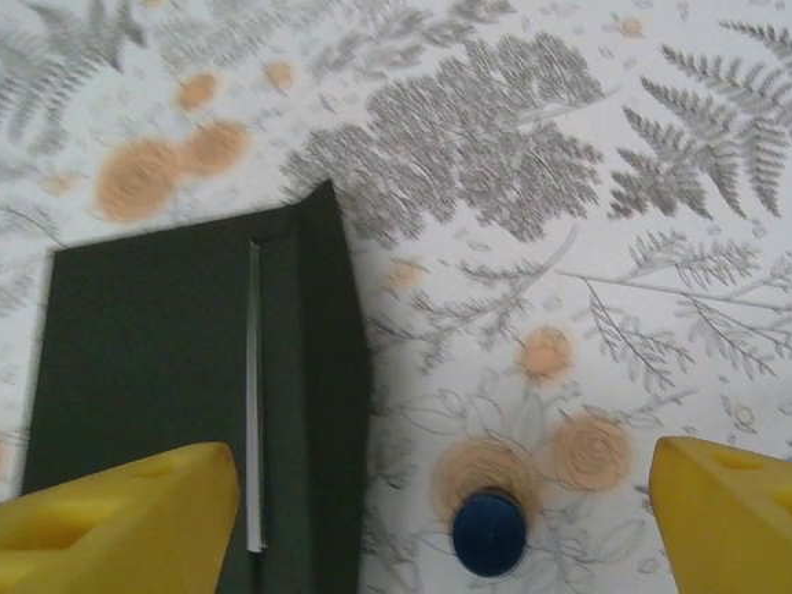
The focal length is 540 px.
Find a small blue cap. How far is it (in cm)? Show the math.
Position in the image: (488, 534)
Endpoints: (451, 532), (525, 532)
Size in the image = 525 - 451 = 74 px
Actual size: about 2.3 cm
Distance = focal length * actual size / size in the image = 540 * 2.3 / 74 = 16.8 cm
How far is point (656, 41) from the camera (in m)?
0.249
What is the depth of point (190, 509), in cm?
7.8
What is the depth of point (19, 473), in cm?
22.4
